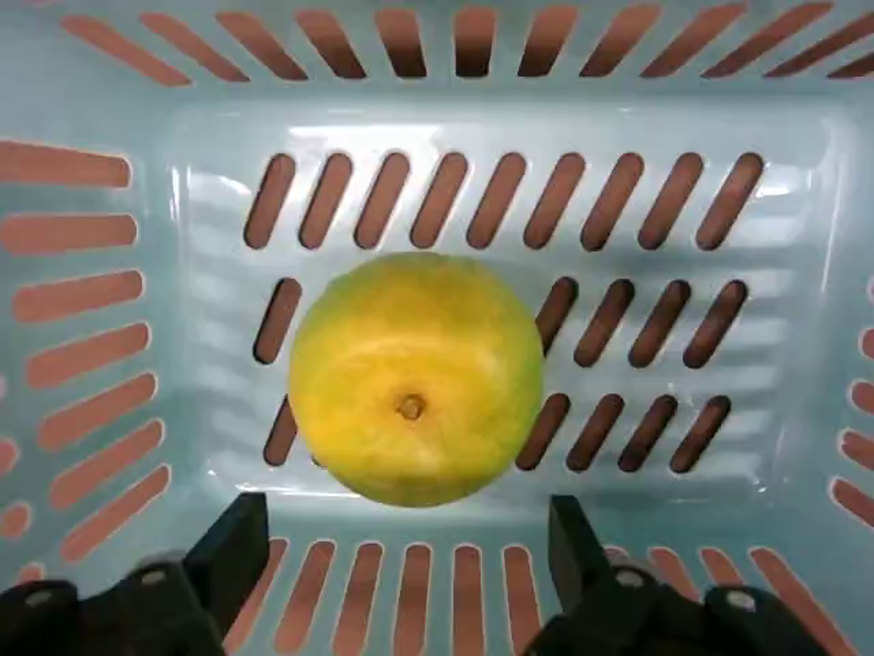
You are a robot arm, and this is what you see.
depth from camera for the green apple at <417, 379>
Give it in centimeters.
roughly 14.6 centimeters
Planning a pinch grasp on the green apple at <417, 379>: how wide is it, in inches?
roughly 3.0 inches
